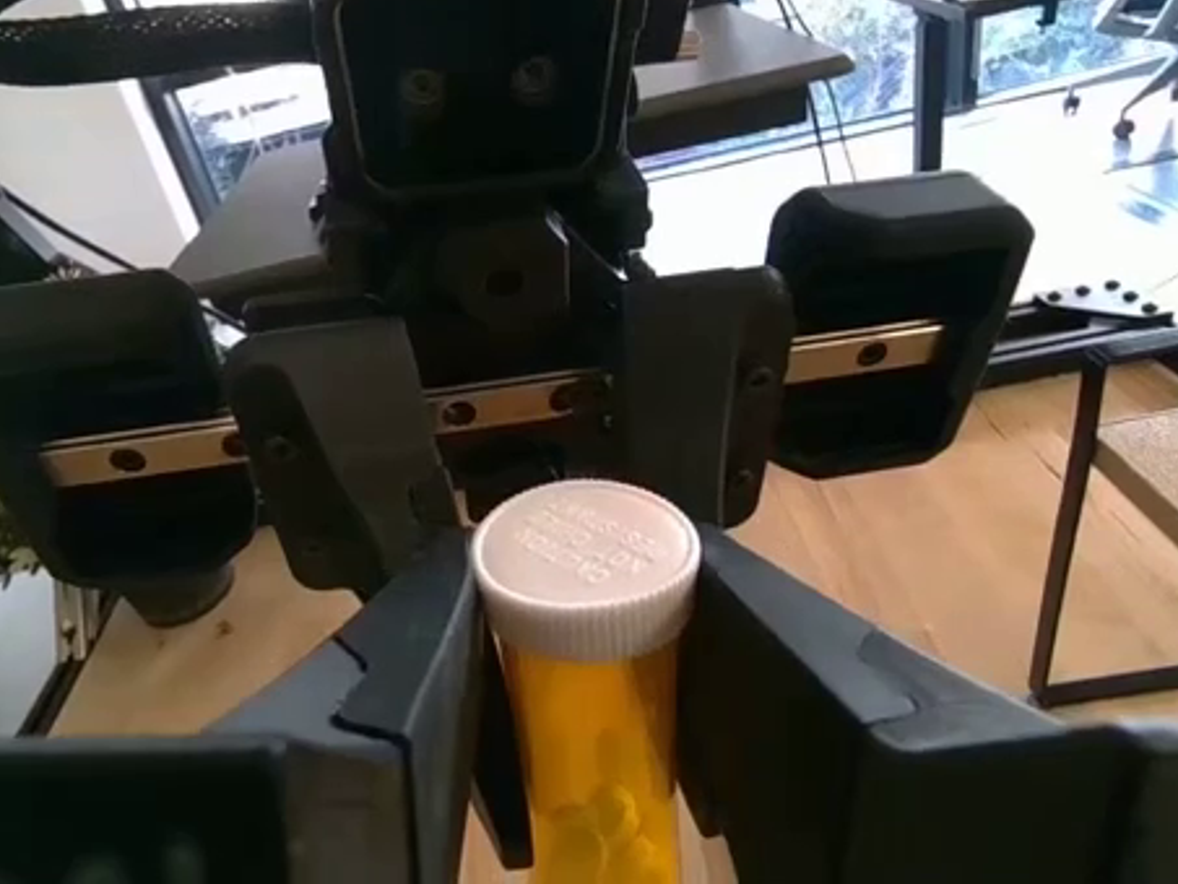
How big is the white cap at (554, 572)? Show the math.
Real span ≈ 2.4 cm
Endpoints: (474, 572), (695, 572)
Span in pixels = 695 - 474 = 221 px
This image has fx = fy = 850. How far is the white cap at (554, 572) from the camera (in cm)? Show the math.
Distance = focal length · real span / span in pixels = 850 · 2.4 / 221 = 9.2 cm
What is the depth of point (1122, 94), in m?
3.145
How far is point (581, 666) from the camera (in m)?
0.088
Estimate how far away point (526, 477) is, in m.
0.153
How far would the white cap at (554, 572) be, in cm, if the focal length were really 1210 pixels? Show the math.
Distance = focal length · real span / span in pixels = 1210 · 2.4 / 221 = 13.1 cm
